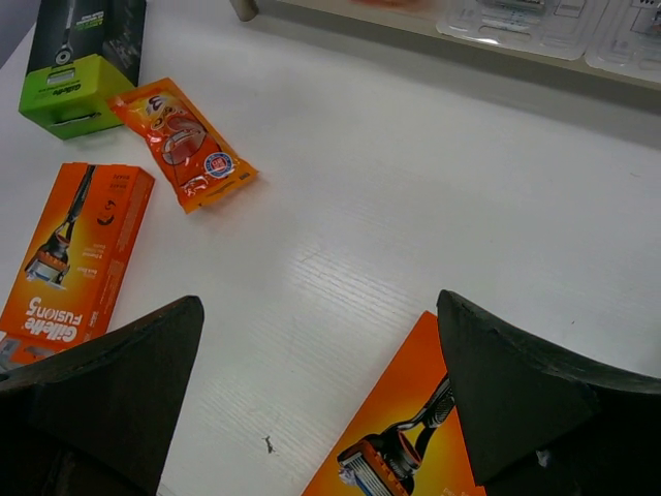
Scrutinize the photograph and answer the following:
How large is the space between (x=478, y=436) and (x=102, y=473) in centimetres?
9.1

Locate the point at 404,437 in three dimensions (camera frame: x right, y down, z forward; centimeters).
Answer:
(4.5, 11.8, 25.7)

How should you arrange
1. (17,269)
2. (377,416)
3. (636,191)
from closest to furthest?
(377,416) → (636,191) → (17,269)

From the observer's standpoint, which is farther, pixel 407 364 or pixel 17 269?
pixel 17 269

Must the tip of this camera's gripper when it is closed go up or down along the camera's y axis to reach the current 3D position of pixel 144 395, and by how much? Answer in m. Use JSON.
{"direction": "down", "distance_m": 0.018}

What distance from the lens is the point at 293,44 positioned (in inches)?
16.37

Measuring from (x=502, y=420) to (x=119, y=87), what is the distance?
18.42 inches

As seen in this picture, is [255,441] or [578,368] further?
[255,441]

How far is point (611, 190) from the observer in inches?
11.66

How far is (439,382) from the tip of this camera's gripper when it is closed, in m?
0.15

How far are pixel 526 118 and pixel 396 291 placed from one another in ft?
0.58

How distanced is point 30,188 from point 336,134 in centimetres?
34.8

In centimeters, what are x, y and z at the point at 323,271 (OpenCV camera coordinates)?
(-0.7, 1.7, 33.2)

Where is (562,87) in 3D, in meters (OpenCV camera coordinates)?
(0.188, -0.133, 0.330)

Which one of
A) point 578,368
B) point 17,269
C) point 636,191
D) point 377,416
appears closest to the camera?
point 578,368

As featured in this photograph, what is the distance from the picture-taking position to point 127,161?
0.42 metres

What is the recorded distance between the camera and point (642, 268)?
0.28 m

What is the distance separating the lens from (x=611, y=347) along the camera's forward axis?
266 mm

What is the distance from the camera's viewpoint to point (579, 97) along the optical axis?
1.061 feet

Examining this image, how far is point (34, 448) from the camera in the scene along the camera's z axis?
0.217 feet

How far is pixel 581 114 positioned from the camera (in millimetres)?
319

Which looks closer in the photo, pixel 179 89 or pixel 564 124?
pixel 564 124

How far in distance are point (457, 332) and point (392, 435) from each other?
0.532 ft

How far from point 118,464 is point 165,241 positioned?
1.029 feet

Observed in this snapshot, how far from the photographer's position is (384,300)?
31.3 centimetres

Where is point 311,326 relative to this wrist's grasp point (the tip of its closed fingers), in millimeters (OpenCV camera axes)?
(-11, 40, 172)

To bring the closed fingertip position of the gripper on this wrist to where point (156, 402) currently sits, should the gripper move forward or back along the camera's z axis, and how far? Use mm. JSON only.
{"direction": "back", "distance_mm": 38}
